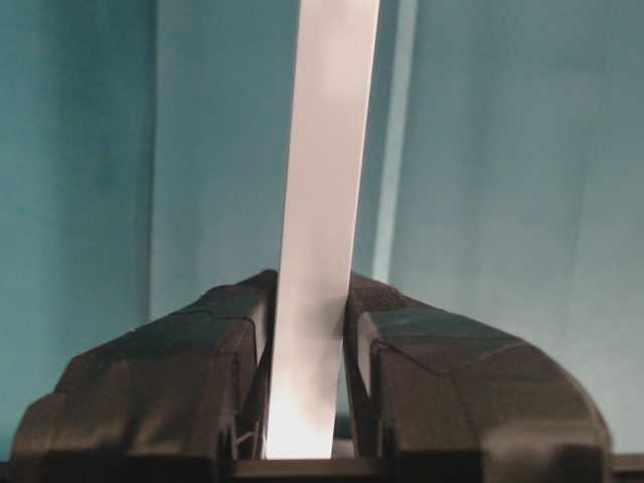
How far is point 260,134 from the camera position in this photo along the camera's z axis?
49.1 centimetres

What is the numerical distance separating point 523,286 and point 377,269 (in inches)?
4.48

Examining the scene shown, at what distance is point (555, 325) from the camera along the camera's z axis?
1.638 ft

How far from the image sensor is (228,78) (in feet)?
1.590

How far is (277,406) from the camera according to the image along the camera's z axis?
13.8cm

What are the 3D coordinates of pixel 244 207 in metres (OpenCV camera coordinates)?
(-0.052, -0.023, 0.500)

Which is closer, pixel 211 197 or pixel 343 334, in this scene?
pixel 343 334

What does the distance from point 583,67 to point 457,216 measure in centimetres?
14.3

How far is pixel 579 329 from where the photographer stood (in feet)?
1.637

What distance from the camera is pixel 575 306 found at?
0.497 meters

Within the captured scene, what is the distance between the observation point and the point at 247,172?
1.627 feet

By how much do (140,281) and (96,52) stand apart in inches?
7.04

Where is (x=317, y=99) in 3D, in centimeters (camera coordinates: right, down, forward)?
(0.1, -2.7, 12.3)

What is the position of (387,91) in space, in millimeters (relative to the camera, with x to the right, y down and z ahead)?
(58, -109, 477)

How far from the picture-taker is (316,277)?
130 mm

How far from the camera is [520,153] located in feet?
1.586

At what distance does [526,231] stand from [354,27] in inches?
16.00

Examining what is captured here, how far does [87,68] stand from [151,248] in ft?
0.476

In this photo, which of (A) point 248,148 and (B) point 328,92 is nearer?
(B) point 328,92

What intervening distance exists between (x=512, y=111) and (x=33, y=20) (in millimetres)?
367

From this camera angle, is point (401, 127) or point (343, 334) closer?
point (343, 334)
